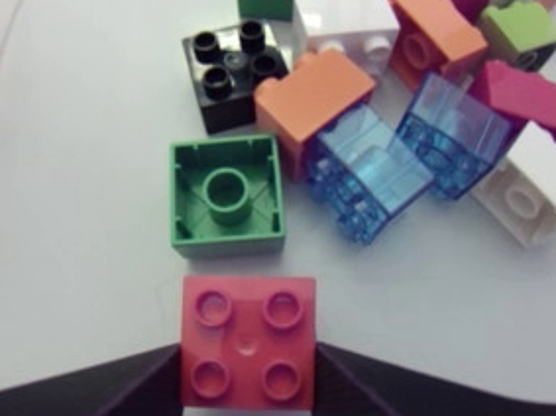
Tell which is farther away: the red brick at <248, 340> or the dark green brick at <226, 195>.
The dark green brick is further away.

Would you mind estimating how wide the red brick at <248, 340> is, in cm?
Probably around 3.2 centimetres.

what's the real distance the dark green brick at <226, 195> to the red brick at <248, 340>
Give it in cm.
~4.7 centimetres

